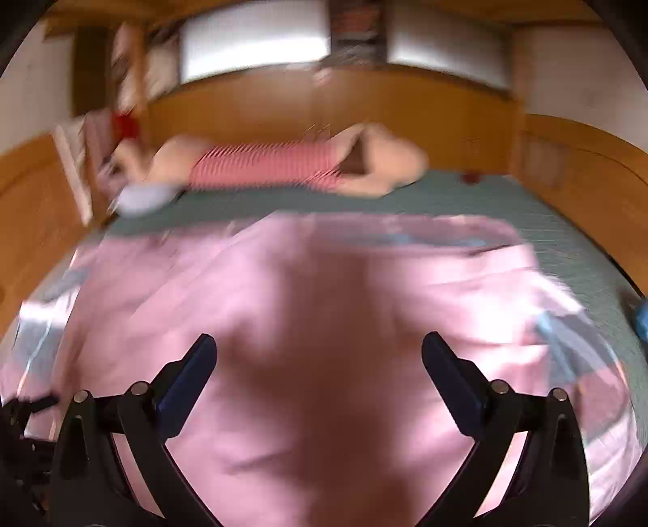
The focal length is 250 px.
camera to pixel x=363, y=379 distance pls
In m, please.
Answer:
0.231
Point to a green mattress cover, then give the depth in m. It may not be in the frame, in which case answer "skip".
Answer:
x=466, y=195, 0.771 m
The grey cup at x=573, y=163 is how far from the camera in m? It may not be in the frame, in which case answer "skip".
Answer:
skip
